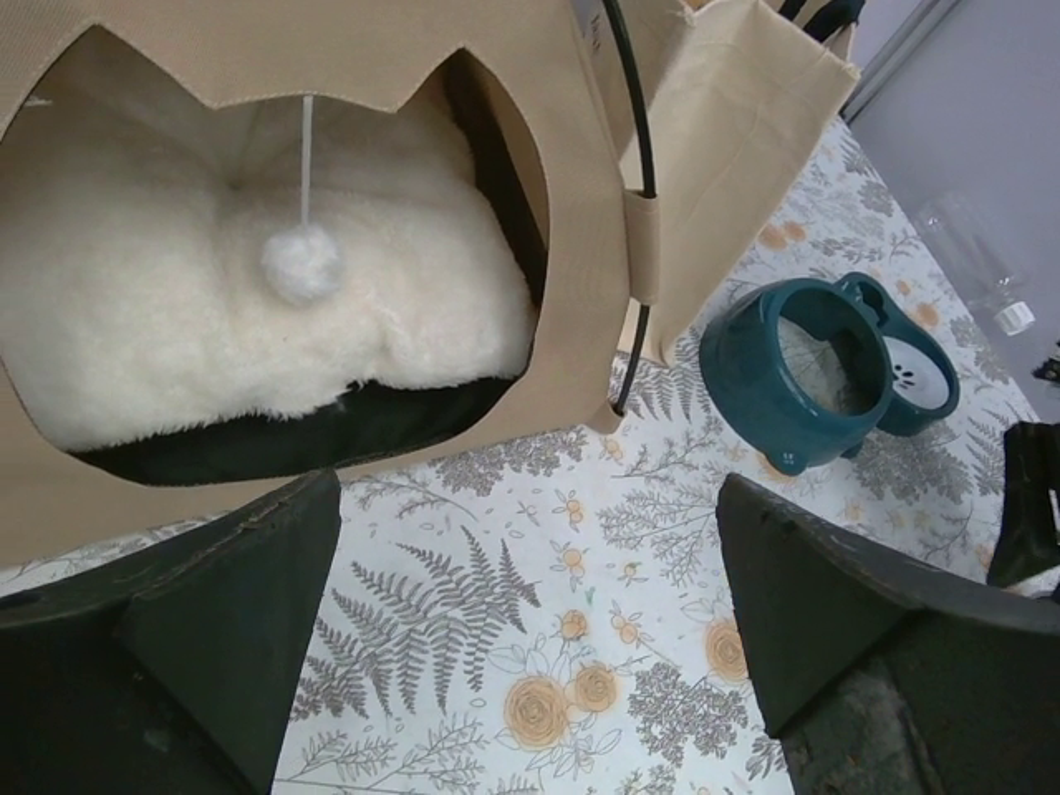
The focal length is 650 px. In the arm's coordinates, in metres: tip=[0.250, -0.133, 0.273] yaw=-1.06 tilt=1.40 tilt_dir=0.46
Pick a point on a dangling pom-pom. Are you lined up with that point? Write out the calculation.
Dangling pom-pom: pixel (303, 264)
Where the gripper would land if lowered straight down: (379, 659)
Error right in the image ≈ -0.074 m
Error up in the image ≈ 0.156 m
Image right, in the arm's axes = (cos(yaw), sin(yaw)) = (cos(-1.06), sin(-1.06)) = (0.489, -0.872)
Image up, in the arm's axes = (-sin(yaw), cos(yaw)) = (0.872, 0.489)
Move = error right * image right + error up * image up = -0.074 * (0.489, -0.872) + 0.156 * (0.872, 0.489) = (0.100, 0.141) m
New position = tip + move = (0.250, -0.133) + (0.100, 0.141) = (0.350, 0.008) m
Length of the move = sqrt(0.100^2 + 0.141^2) = 0.173 m
Lined up (within 0.02 m)? 0.173 >= 0.02, so no
